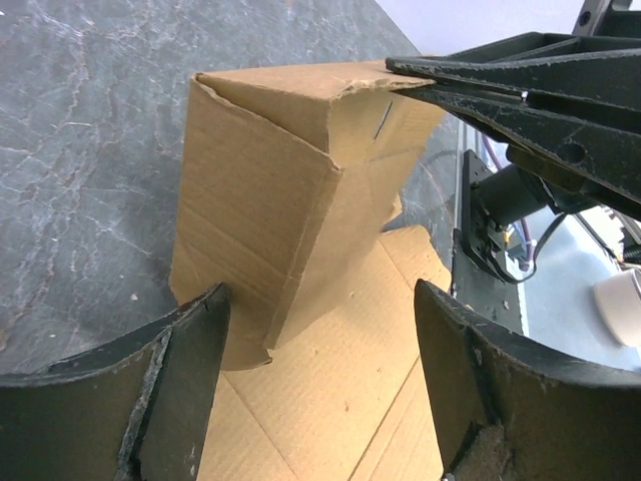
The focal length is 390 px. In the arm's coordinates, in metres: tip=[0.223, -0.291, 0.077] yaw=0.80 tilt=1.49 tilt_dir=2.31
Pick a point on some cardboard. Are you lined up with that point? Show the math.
Cardboard: at (337, 411)
Spot straight below the gripper: (312, 297)
Gap right in the picture ≈ 0.067 m
Gap up in the picture ≈ -0.023 m
Picture right, in the arm's axes = (cos(yaw), sin(yaw)) = (cos(0.80), sin(0.80)) = (0.697, 0.717)
Picture up, in the arm's axes = (-sin(yaw), cos(yaw)) = (-0.717, 0.697)
Move = gap right · picture right + gap up · picture up = 0.067 · (0.697, 0.717) + (-0.023) · (-0.717, 0.697) = (0.063, 0.032) m
Goal = tip + move = (0.223, -0.291) + (0.063, 0.032) = (0.286, -0.259) m
Distance to move = √(0.063² + 0.032²) = 0.071 m
Lined up (within 0.02 m)? 0.071 ≥ 0.02, so no
